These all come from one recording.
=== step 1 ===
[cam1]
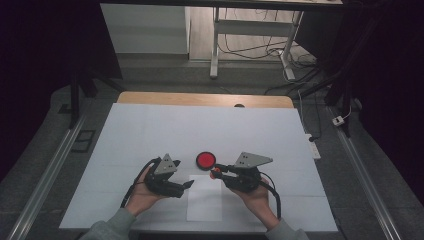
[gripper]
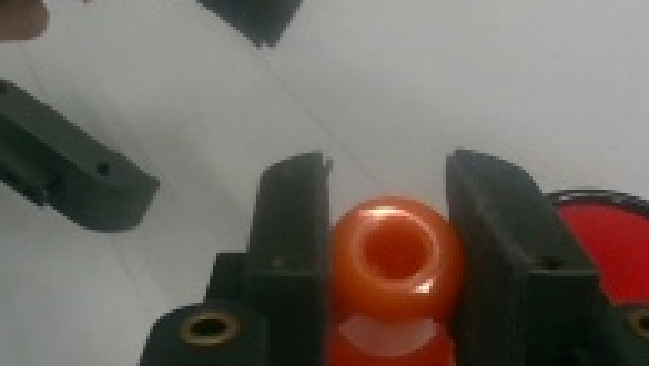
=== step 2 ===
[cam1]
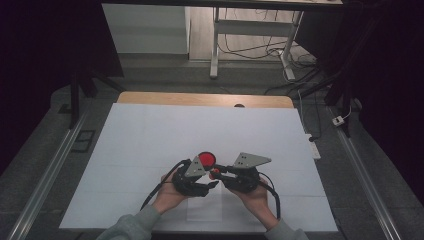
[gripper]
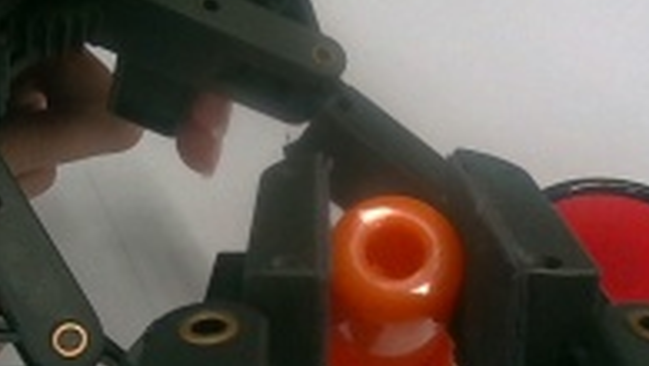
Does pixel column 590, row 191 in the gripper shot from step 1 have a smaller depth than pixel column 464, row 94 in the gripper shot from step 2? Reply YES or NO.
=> YES.
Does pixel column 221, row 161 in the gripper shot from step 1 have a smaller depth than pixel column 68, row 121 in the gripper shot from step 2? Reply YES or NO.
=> NO.
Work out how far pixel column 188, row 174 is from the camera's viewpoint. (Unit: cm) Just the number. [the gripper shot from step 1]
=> 27.8
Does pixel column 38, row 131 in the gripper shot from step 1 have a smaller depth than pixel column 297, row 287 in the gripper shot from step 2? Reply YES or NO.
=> NO.
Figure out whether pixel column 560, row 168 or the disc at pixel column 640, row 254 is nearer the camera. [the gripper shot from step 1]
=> disc at pixel column 640, row 254
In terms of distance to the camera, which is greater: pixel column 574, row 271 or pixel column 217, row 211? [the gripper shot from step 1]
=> pixel column 217, row 211
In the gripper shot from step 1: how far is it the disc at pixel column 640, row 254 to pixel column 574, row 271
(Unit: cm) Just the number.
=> 16.0
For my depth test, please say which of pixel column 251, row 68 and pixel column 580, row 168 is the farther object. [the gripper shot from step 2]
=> pixel column 580, row 168
